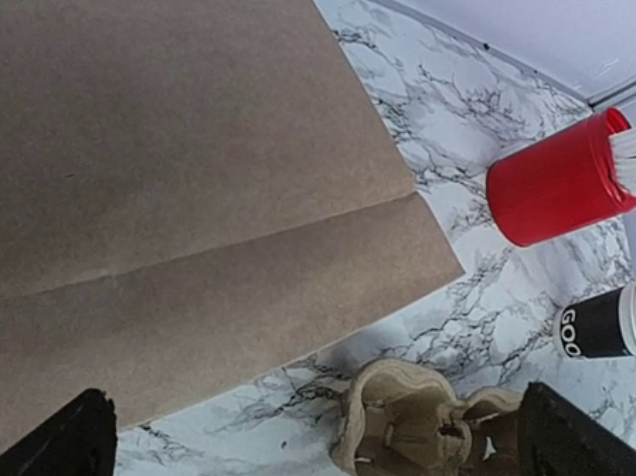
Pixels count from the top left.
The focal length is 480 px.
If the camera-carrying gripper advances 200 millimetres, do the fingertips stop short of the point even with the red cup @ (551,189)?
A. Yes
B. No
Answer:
A. Yes
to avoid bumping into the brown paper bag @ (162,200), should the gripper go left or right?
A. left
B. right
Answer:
B. right
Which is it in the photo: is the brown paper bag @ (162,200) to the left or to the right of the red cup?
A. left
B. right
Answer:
A. left
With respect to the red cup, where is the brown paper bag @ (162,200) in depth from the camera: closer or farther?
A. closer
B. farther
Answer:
A. closer
